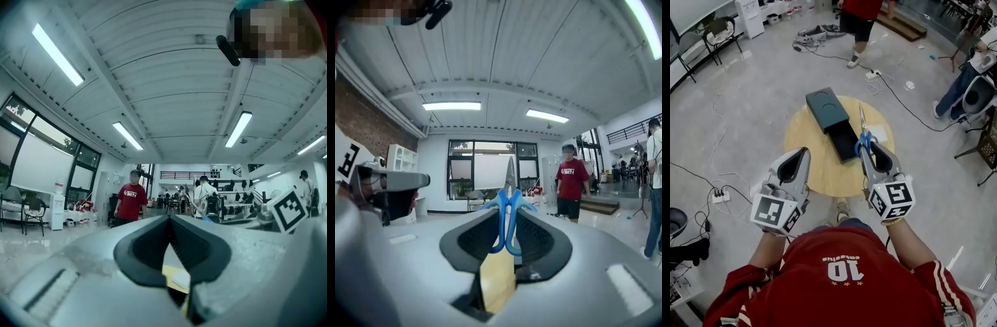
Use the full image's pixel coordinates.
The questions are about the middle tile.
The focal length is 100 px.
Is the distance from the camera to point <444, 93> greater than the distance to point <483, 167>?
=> no
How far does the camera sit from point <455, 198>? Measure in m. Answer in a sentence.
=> The estimated depth of point <455, 198> from the camera is 3.13 meters.
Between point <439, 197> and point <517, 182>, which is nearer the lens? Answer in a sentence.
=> Of point <517, 182> and point <439, 197>, the shallower in depth is point <439, 197>.
